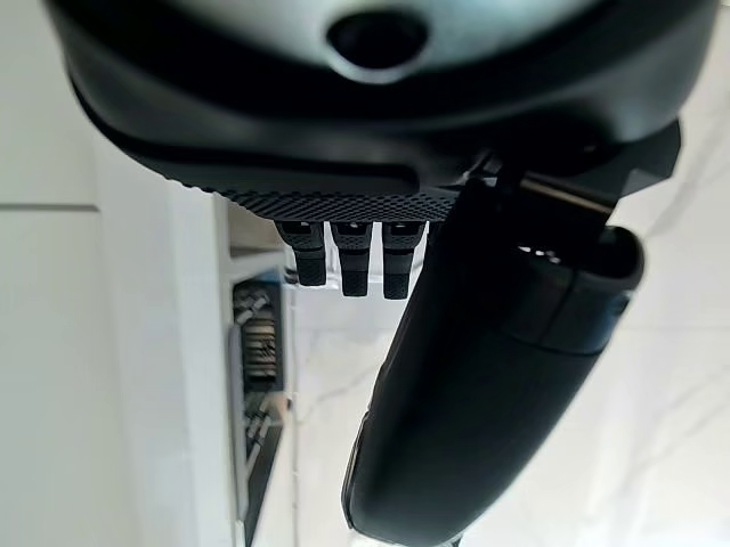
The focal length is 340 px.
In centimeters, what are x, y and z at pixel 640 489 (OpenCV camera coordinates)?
(72.9, 56.4, 96.5)

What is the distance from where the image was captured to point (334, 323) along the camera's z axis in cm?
82.0

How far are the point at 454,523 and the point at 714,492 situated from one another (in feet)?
4.618

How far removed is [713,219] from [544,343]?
1.075 m

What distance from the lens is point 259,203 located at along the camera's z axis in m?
0.084

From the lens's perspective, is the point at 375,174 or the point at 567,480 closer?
the point at 375,174

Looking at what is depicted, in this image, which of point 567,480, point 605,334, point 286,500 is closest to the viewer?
point 605,334

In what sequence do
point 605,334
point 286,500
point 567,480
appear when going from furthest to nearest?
point 567,480 → point 286,500 → point 605,334

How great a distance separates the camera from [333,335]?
2.708 ft

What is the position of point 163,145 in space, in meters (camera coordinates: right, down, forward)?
(-0.040, -0.027, 0.064)

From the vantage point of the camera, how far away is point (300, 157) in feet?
0.208

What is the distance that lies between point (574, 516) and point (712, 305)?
2.203 ft

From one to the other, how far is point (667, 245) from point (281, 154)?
1.031 meters

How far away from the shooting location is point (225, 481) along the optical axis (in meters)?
0.279

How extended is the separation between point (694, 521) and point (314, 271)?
144.3 centimetres

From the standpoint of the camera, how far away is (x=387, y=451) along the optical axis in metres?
0.078

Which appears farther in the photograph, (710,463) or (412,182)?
(710,463)

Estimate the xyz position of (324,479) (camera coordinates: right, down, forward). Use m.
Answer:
(-0.147, 0.496, 0.901)

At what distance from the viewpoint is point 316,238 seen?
143 mm

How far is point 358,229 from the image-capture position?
0.149 meters

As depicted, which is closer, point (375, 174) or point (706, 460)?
point (375, 174)

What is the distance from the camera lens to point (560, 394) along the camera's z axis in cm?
6.7

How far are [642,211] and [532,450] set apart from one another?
94.2 centimetres
